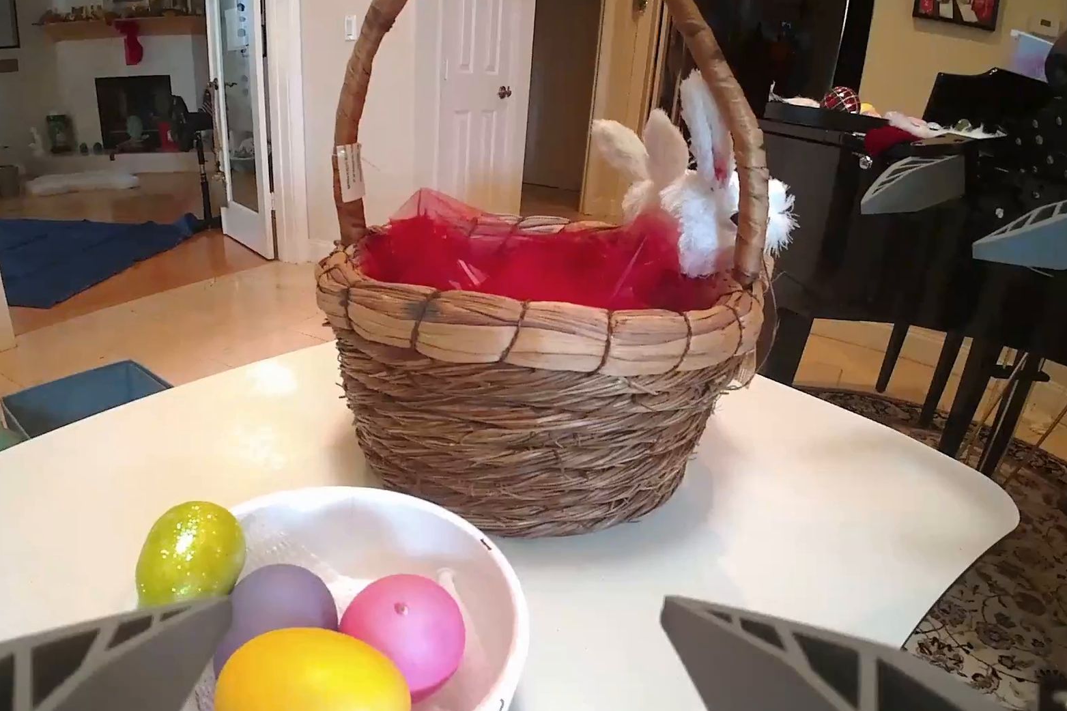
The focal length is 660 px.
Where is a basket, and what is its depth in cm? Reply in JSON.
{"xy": [534, 417], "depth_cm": 29.3}
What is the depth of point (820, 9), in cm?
372.2
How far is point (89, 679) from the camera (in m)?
0.08
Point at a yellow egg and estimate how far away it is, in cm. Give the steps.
Pixel: (310, 703)
Opposite edges: (214, 701), (409, 701)
Size in the image = 409 - 214 = 195 px
Real size ≈ 5.4 cm
Depth = focal length × real size / size in the image = 660 × 5.4 / 195 = 18.3 cm
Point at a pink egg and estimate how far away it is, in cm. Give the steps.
Pixel: (401, 615)
Opposite edges: (368, 586), (455, 670)
Size in the image = √((455 - 368)² + (670 - 586)²) = 121 px
Real size ≈ 3.8 cm
Depth = focal length × real size / size in the image = 660 × 3.8 / 121 = 20.7 cm
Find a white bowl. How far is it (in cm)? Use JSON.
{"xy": [352, 534], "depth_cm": 28.2}
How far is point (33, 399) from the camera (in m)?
1.46
